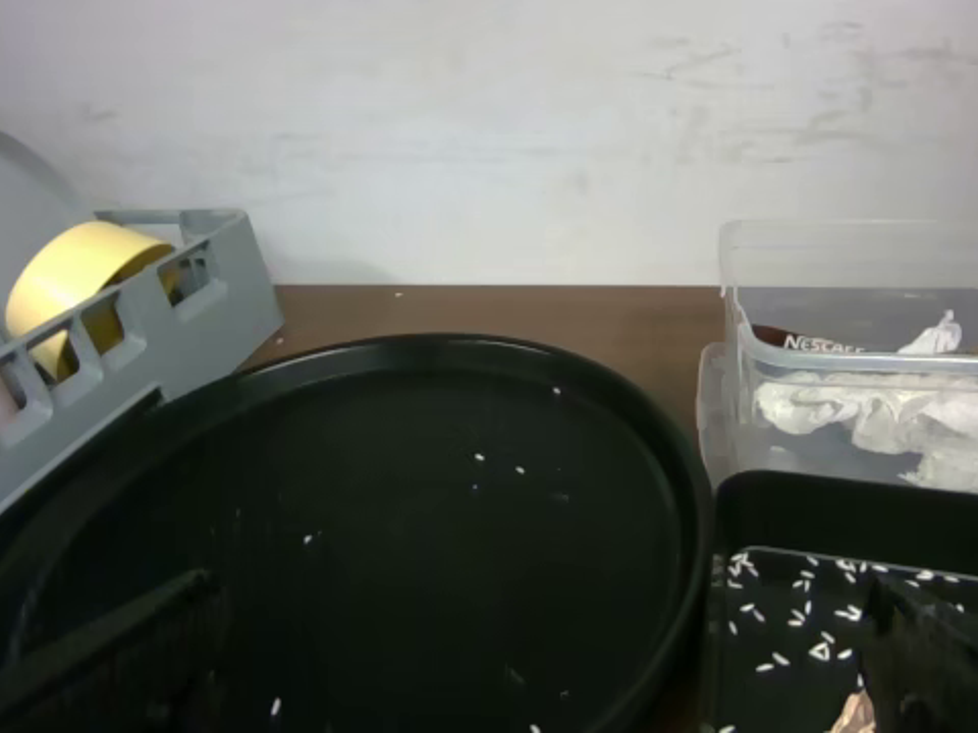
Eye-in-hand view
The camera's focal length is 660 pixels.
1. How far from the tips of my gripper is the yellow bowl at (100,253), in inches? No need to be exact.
18 inches, roughly.
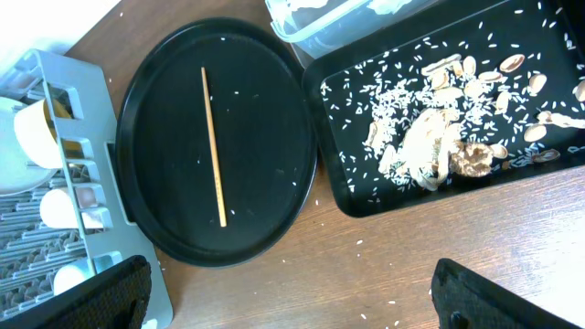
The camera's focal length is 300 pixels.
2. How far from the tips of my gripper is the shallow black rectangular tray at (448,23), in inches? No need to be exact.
13 inches, roughly.
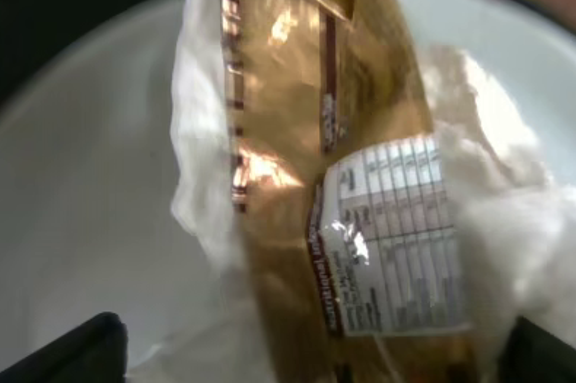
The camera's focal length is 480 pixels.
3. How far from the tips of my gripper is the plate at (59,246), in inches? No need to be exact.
3 inches, roughly.
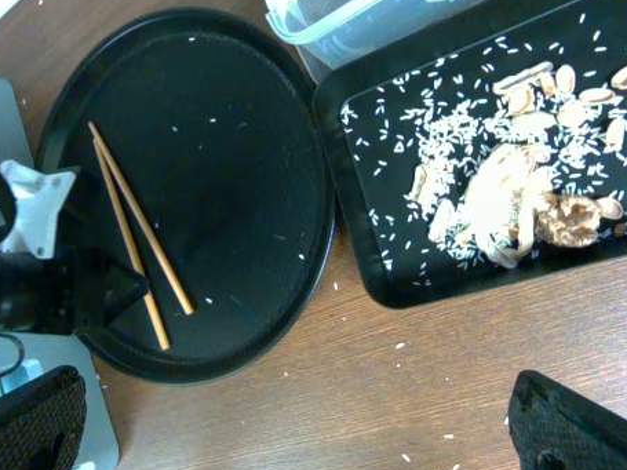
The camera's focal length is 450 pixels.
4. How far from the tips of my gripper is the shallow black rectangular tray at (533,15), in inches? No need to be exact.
13 inches, roughly.
